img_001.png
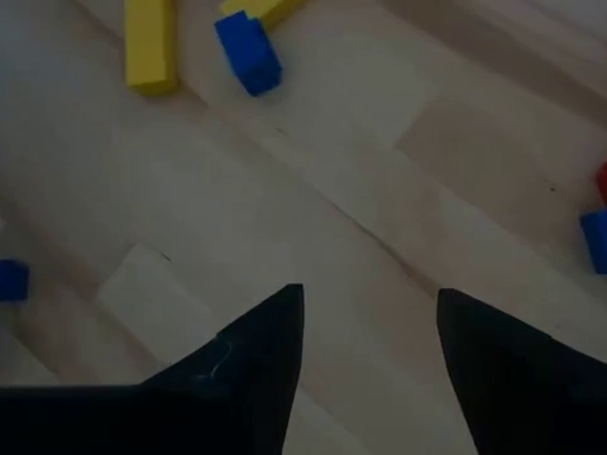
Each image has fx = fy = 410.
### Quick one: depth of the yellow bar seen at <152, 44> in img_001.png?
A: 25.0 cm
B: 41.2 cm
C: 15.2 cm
A

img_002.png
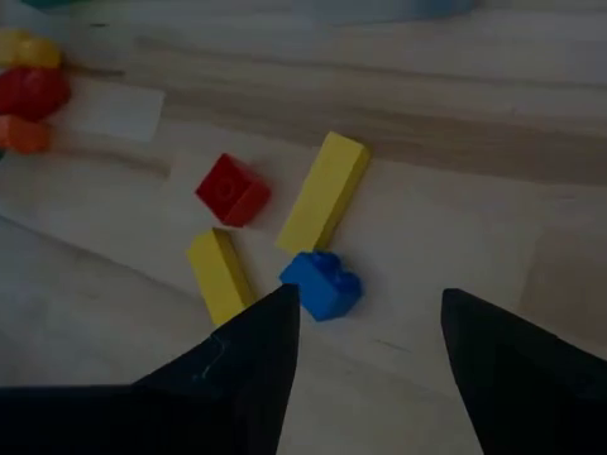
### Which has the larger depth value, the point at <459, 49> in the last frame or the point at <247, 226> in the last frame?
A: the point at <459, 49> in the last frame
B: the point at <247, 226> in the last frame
B

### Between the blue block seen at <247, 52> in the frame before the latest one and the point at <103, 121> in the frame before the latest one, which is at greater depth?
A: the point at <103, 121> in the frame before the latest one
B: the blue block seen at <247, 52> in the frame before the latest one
A

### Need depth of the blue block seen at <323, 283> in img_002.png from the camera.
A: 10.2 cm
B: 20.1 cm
B

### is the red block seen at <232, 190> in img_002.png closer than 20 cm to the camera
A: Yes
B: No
B

